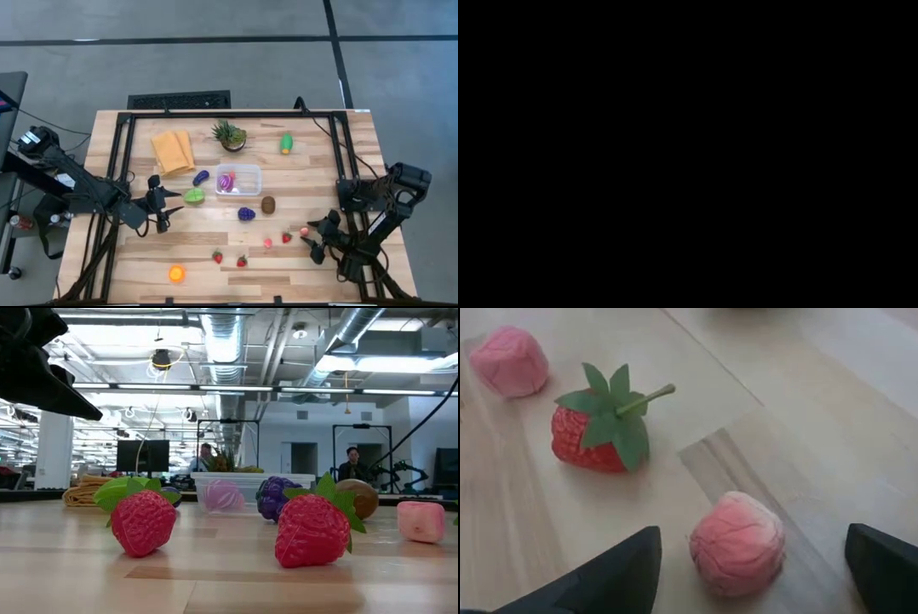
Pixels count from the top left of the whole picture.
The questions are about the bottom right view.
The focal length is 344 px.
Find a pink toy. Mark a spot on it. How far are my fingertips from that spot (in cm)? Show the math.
Where the fingertips would meet: at (756, 538), depth ≈ 10.9 cm
Pink toy: at (510, 361), depth ≈ 15.0 cm
Forward = object depth − fingertip depth = 15.0 − 10.9 = 4.1 cm
Right of the fingertips ≈ -10.5 cm
Down from the fingertips ≈ -7.0 cm
Total distance = √(forward² + right² + down²) = √(4.1² + (-10.5)² + (-7.0)²) = 13.3 cm
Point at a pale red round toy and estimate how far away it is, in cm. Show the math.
Position in the image: (738, 543)
Opposite edges: (707, 585), (771, 511)
Size in the image = √((771 − 707)² + (585 − 511)²) = 98 px
Real size ≈ 2.9 cm
Distance from the camera = focal length × real size ÷ size in the image = 344 × 2.9 ÷ 98 = 10.2 cm
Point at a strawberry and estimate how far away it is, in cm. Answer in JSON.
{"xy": [601, 436], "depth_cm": 11.9}
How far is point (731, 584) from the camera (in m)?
0.10
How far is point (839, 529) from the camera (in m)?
0.12
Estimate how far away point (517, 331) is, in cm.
15.7
